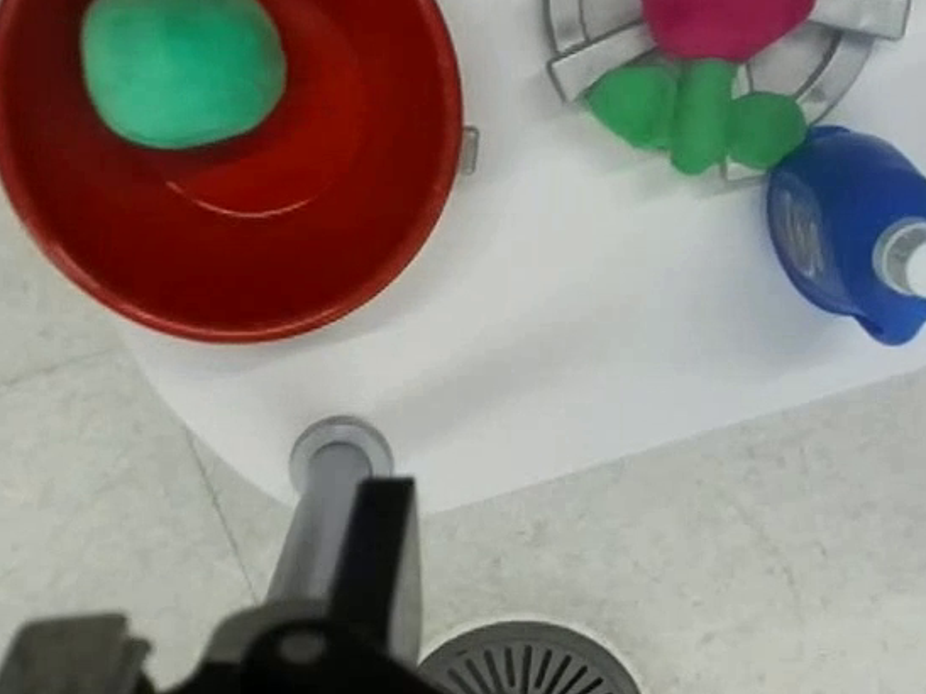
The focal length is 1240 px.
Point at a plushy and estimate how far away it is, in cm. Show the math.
Location: (183, 56)
Endpoints: (83, 77), (278, 32)
Span in pixels = √((278 - 83)² + (77 - 32)²) = 200 px
Physical span ≈ 6.5 cm
Distance = focal length · physical span / span in pixels = 1240 · 6.5 / 200 = 40.3 cm
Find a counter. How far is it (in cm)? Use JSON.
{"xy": [573, 313], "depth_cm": 50.7}
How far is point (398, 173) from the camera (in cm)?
44.0
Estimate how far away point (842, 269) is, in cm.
41.7
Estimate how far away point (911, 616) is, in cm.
103.7
